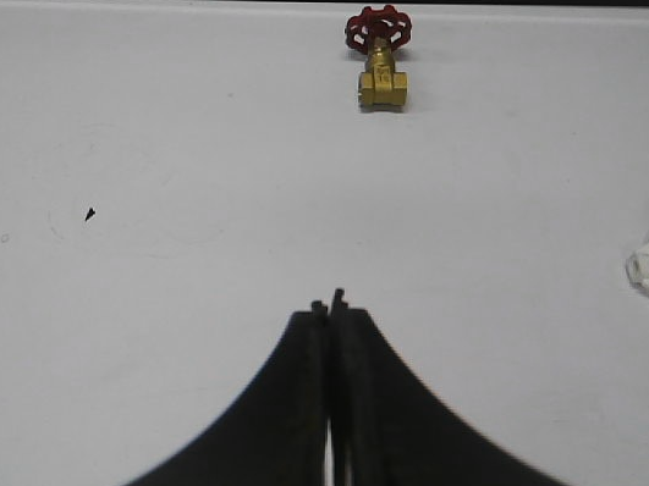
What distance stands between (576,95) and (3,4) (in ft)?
1.58

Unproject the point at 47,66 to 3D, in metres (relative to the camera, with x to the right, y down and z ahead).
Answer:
(-0.218, -0.139, 0.468)

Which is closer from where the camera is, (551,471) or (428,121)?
(551,471)

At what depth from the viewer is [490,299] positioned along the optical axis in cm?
36.6

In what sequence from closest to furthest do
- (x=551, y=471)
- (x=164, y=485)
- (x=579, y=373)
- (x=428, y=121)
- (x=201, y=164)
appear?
(x=164, y=485), (x=551, y=471), (x=579, y=373), (x=201, y=164), (x=428, y=121)

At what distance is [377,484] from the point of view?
0.07 m

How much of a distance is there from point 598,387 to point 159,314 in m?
0.25

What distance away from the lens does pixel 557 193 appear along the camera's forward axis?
41.3cm

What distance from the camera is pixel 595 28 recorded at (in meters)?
0.51

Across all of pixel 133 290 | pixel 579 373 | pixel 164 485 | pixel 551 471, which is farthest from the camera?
pixel 133 290

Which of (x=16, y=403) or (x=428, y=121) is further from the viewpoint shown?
(x=428, y=121)

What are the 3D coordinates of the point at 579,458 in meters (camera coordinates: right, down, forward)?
(0.132, 0.111, 0.317)

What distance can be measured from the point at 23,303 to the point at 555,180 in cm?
35.3

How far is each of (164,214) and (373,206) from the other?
0.455 feet

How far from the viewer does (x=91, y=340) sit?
0.35 m

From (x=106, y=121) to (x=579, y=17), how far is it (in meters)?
0.41

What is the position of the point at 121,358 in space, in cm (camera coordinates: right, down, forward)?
(-11.4, 6.4, 34.2)

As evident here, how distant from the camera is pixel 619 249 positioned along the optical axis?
15.31 inches

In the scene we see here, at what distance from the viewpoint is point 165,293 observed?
1.193 feet

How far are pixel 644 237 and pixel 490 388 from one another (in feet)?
0.51

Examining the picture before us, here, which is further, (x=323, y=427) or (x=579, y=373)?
(x=579, y=373)

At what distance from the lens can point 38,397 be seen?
328 mm

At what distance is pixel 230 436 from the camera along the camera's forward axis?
0.08 meters
